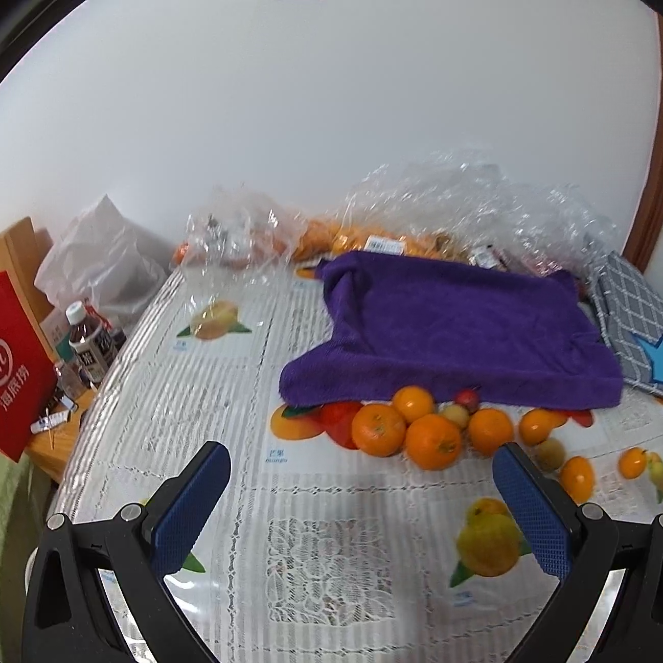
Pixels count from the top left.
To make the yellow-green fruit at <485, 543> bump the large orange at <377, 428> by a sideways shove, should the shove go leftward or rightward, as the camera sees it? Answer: leftward
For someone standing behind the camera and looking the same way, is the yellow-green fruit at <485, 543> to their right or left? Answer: right
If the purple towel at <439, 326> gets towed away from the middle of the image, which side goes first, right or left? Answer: right
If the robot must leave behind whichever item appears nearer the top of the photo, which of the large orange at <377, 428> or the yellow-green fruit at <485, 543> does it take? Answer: the yellow-green fruit
